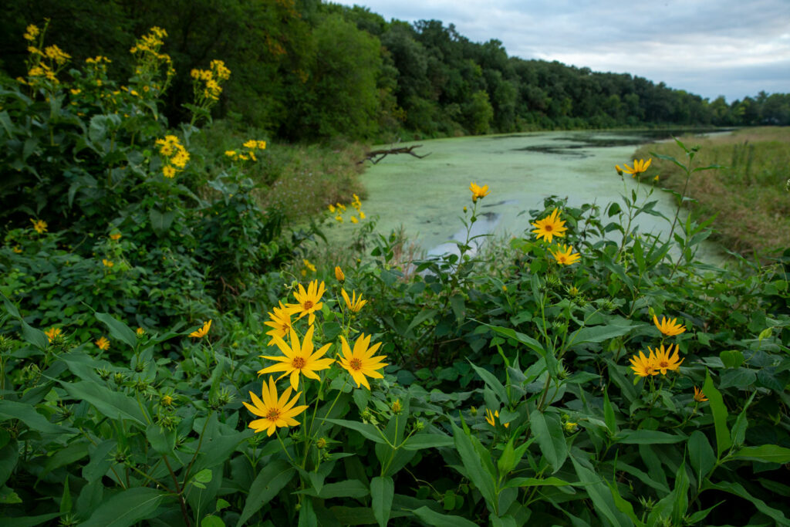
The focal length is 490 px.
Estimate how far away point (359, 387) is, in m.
0.595
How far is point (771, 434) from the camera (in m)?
0.653
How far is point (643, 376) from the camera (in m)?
0.724
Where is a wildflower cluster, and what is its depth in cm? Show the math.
Location: (307, 356)
Edges: (254, 429), (355, 292)
Span in pixels = √((355 - 254)² + (429 - 292)²) = 170 px
Real span ≈ 18.6 cm
Depth = focal length · real span / span in pixels = 490 · 18.6 / 170 = 53.6 cm
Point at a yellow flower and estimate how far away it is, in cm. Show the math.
Location: (298, 358)
Edges: (258, 372), (333, 359)
Span in pixels = √((333 - 258)² + (372 - 359)²) = 76 px
Real span ≈ 8.2 cm
Depth = focal length · real span / span in pixels = 490 · 8.2 / 76 = 52.9 cm
